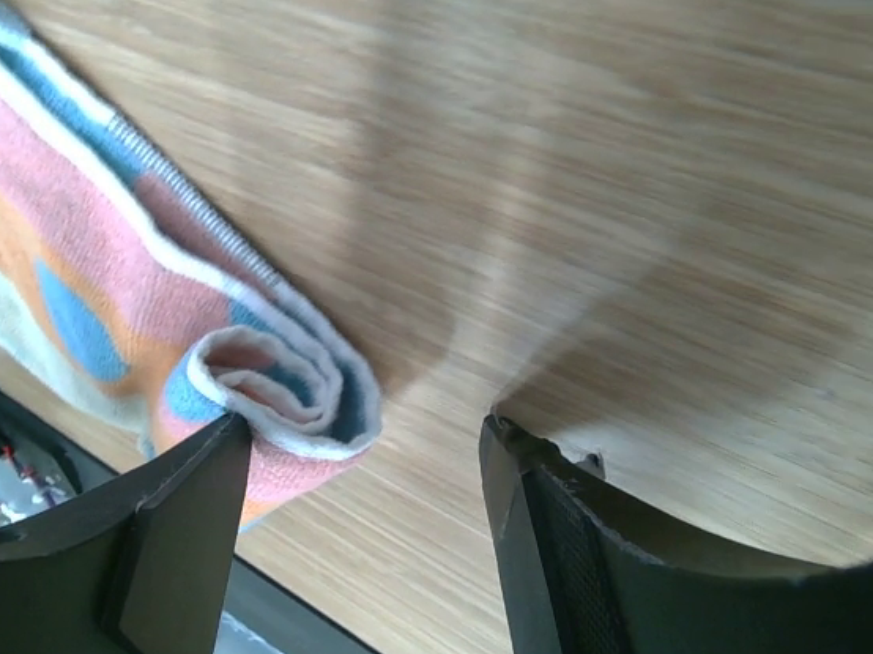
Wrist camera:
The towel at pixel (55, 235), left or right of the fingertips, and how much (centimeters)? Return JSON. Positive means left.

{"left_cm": 9.2}

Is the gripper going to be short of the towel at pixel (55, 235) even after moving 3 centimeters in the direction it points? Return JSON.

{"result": true}

